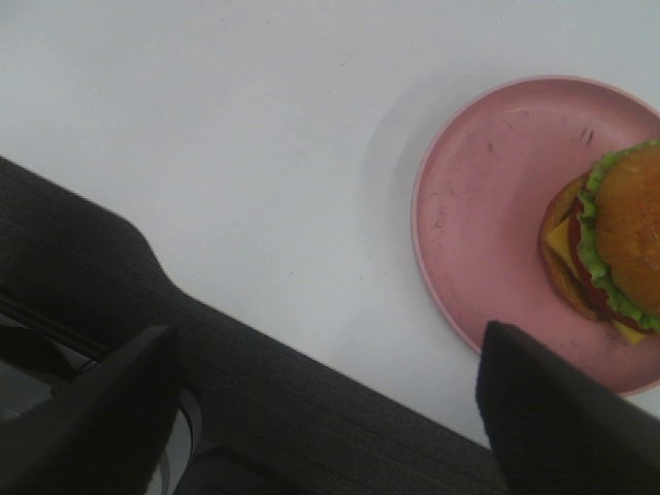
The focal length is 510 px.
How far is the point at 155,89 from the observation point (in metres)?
0.340

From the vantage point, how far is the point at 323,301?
0.327 metres

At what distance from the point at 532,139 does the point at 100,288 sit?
92.8 centimetres

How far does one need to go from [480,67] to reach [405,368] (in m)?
0.217

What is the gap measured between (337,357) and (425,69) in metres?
0.207

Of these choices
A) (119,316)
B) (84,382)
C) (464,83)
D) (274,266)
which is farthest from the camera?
(119,316)

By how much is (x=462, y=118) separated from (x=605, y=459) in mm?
288

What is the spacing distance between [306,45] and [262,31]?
32 mm

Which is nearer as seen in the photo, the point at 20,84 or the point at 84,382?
the point at 84,382

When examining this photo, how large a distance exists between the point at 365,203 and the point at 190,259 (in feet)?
0.389

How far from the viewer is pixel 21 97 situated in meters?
0.330

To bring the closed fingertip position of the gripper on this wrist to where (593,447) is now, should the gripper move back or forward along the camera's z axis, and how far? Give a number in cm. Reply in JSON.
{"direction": "back", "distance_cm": 4.5}

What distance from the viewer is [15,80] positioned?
331 millimetres

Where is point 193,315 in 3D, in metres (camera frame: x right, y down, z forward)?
(-0.271, 0.174, 1.023)

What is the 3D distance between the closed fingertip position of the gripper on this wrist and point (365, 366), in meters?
0.211

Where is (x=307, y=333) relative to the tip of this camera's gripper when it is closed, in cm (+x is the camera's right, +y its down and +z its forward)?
(-1.4, 3.5, 20.2)

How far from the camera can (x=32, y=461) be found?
0.217 feet

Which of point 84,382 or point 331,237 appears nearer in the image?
point 84,382

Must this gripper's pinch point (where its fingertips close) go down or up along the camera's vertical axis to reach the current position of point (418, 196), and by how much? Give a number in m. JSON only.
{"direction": "up", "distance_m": 0.051}

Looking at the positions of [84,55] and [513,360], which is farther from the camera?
[84,55]

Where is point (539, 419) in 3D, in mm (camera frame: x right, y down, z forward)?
(38, 34, 93)

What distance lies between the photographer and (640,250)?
10.35 inches

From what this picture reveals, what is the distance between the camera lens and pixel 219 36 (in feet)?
1.155

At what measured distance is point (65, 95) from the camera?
33.3 cm

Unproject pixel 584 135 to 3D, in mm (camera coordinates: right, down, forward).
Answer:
(176, -64, 360)

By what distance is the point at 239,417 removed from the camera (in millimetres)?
1059

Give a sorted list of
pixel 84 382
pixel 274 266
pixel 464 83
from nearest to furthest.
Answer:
pixel 84 382 → pixel 274 266 → pixel 464 83
